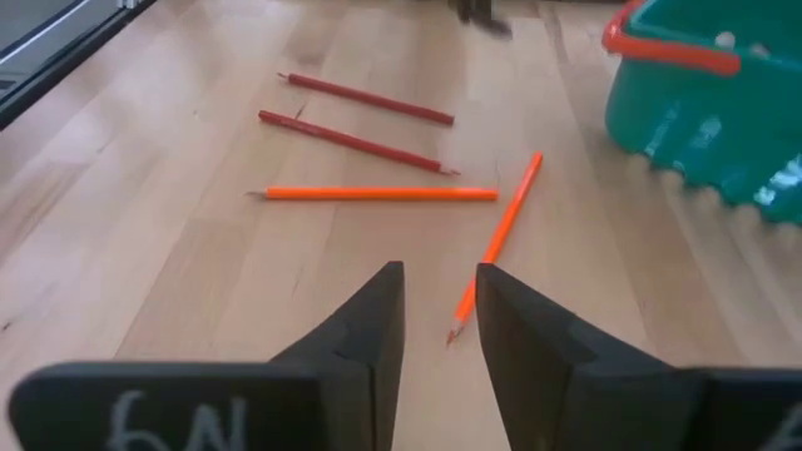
(1) Is less or more of the teal basket @ (706, 99) found on the photo's right half than on its left half?
a: more
b: less
Solution: a
(2) Which side of the orange pencil @ (503, 231), left or right from the camera's view, can a gripper come in from sideways with no risk of bumping the red pencil @ (271, 118)?
a: right
b: left
Solution: a
(3) Suppose the red pencil @ (271, 118) gets towed away from the orange pencil @ (503, 231). Which side of the red pencil @ (271, 118) is at the back, left or right?
a: right
b: left
Solution: a
(4) Suppose the picture is shown in a mirror. Does the teal basket @ (706, 99) then appear on the left?
a: yes
b: no
Solution: a
